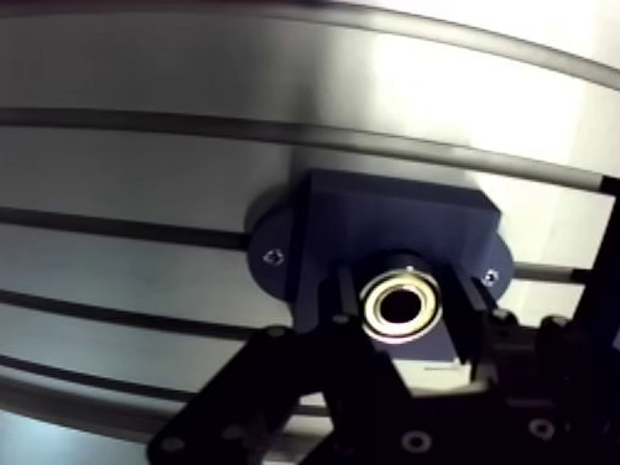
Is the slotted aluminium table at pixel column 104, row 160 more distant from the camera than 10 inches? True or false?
False
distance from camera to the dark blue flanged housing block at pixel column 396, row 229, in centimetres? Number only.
17.6
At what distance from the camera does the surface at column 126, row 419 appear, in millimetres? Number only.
252
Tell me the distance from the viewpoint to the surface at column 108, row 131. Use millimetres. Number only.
184
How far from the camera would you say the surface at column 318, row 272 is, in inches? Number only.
7.2
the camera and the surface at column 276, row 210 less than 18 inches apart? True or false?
True
